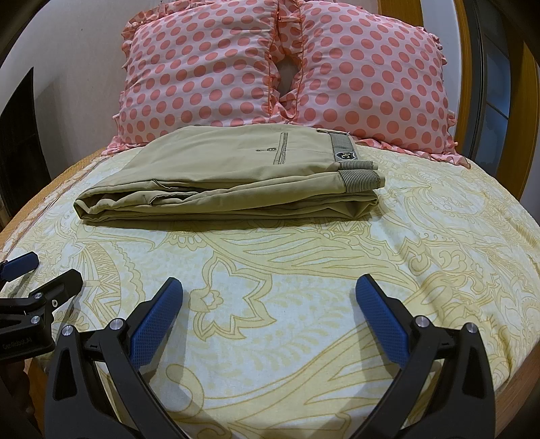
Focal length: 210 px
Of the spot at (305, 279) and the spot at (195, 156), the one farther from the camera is the spot at (195, 156).
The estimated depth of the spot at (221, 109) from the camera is 0.377 metres.
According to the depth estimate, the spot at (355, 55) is 0.290 metres from the camera.
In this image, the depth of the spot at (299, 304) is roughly 0.107 metres.
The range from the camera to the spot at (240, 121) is 0.389 metres.
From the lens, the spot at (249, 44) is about 0.329 metres away.
